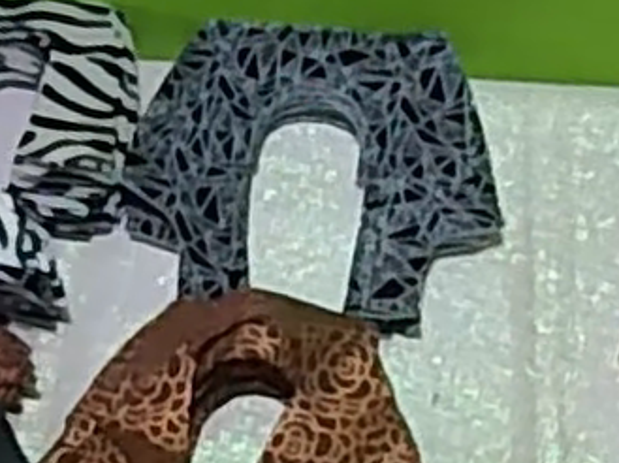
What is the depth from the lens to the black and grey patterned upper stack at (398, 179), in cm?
72.3
